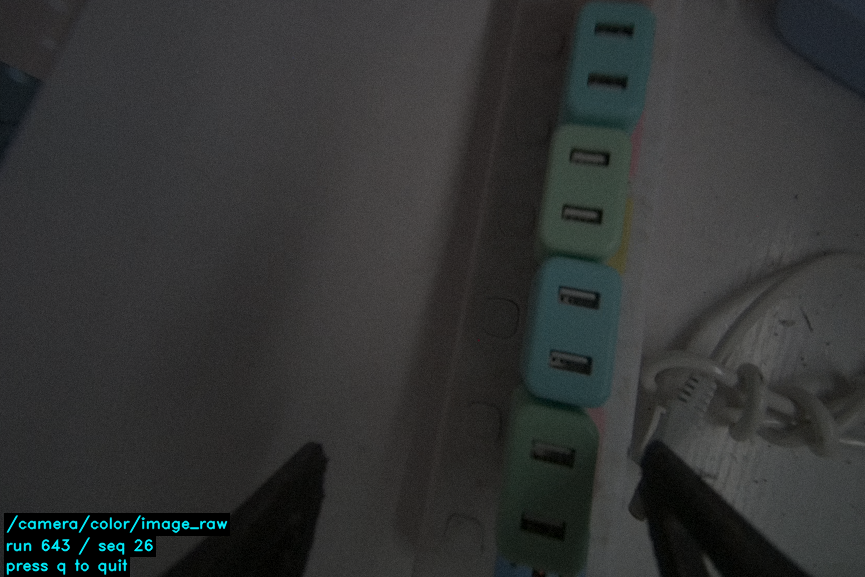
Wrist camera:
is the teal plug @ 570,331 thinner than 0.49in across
no
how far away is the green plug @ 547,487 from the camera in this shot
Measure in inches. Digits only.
3.9
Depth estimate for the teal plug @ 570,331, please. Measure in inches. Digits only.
4.1
